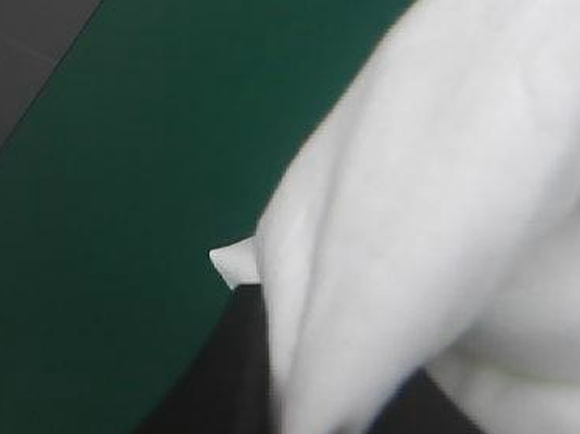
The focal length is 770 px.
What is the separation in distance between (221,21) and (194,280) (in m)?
0.139

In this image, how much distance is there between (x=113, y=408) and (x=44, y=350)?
75 millimetres

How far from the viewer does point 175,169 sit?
1.218 feet

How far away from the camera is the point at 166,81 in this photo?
0.405 metres

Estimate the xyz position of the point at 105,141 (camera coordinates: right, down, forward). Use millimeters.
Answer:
(-103, -42, 430)

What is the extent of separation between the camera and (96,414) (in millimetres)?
350

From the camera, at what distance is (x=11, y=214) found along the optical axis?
0.483m

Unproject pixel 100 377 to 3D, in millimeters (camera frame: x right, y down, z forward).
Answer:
(-85, 71, 357)

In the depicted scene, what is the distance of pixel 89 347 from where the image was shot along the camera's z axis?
0.372 metres

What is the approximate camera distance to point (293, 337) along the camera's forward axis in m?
0.102

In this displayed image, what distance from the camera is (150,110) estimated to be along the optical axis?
407mm

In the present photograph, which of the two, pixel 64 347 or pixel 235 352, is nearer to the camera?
pixel 235 352

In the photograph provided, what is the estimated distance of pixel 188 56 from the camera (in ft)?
1.310

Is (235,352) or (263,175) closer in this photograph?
(235,352)

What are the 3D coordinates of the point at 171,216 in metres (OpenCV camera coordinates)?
(-0.055, 0.000, 0.360)

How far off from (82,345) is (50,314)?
0.133ft

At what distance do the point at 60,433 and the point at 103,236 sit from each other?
9.4cm

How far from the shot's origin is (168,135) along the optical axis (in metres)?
0.386

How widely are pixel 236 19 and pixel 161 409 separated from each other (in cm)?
31.6

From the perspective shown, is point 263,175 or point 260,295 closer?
point 260,295

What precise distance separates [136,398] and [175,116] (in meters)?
0.138
